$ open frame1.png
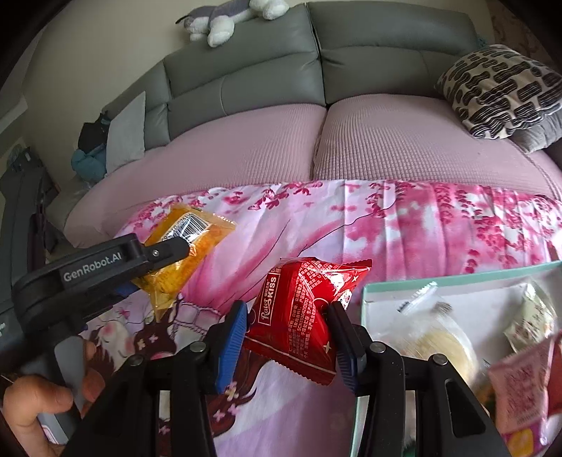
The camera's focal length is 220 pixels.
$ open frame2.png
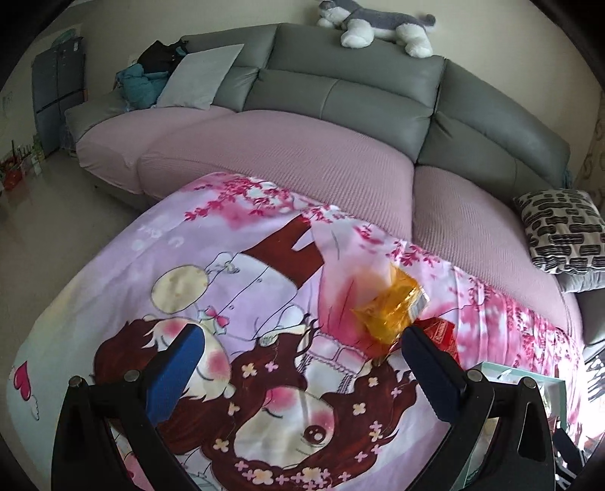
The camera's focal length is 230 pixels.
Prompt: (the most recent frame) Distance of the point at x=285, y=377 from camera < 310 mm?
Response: Yes

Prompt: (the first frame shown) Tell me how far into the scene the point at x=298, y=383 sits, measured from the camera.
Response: The distance from the camera to the point at x=298, y=383 is 143 mm.

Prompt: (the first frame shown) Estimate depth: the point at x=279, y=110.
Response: Along the camera's viewing axis, the point at x=279, y=110 is 691 mm out.

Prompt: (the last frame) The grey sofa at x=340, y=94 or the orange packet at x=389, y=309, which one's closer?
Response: In the depth comparison of the orange packet at x=389, y=309 and the grey sofa at x=340, y=94, the closer one is the orange packet.

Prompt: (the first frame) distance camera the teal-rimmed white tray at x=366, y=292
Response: The depth of the teal-rimmed white tray at x=366, y=292 is 155 mm.

